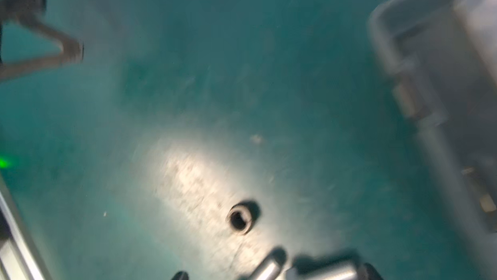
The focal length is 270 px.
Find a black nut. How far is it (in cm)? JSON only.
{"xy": [241, 216], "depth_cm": 22.1}
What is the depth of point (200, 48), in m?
0.25
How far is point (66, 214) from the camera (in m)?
0.28
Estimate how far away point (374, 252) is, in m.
0.20
